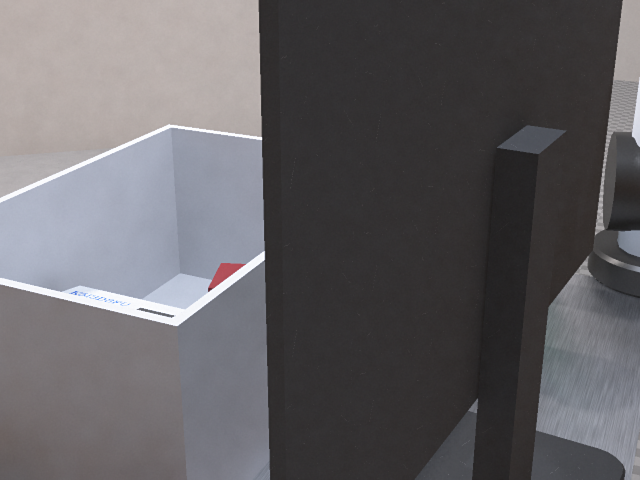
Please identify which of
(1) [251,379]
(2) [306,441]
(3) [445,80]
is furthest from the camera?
(1) [251,379]

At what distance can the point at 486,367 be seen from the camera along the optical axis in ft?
1.978

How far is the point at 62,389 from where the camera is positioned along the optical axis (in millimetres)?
647

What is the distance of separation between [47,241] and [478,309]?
16.91 inches

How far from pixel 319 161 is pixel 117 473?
14.52 inches

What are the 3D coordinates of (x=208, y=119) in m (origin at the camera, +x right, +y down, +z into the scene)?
(-0.450, -0.486, 3.840)

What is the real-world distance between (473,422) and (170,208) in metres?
0.417

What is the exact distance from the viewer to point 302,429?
40.0 centimetres

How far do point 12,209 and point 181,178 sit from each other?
0.243 meters

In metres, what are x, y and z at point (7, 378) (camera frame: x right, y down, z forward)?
(-0.219, 0.097, 0.668)

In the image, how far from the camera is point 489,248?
574 millimetres

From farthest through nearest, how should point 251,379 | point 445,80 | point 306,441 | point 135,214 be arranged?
point 135,214 > point 251,379 > point 445,80 > point 306,441

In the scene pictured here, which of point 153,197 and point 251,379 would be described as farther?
point 153,197

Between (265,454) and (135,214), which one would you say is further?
(135,214)

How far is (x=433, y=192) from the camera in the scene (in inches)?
18.90

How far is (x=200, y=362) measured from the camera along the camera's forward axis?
61.5 centimetres

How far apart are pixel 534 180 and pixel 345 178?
0.626ft

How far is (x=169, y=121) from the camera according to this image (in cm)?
380.1

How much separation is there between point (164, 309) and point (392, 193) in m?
0.423

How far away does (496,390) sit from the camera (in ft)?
1.985

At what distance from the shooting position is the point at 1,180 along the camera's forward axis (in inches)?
134.37

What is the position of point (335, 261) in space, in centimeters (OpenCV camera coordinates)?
(0.6, 0.9, 39.7)
